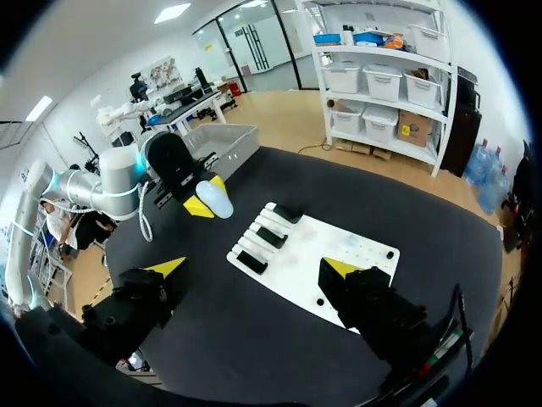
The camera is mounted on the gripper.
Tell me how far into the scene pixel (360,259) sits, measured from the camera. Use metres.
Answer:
0.259 m
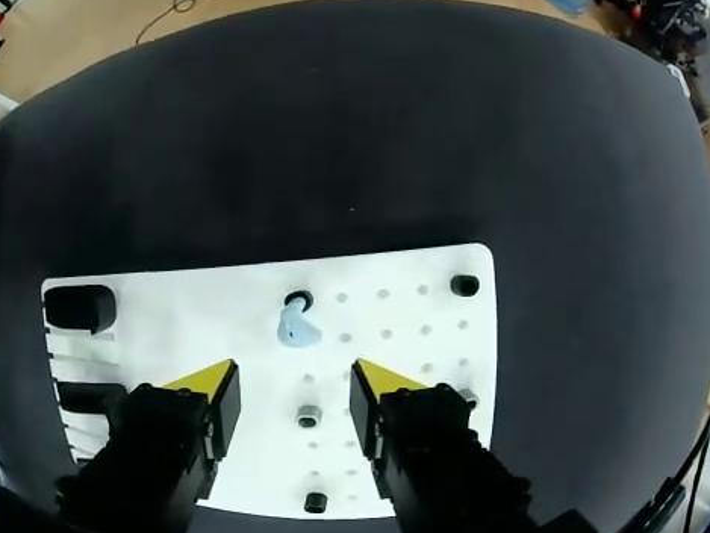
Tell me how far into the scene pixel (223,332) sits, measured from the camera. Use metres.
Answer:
0.153 m
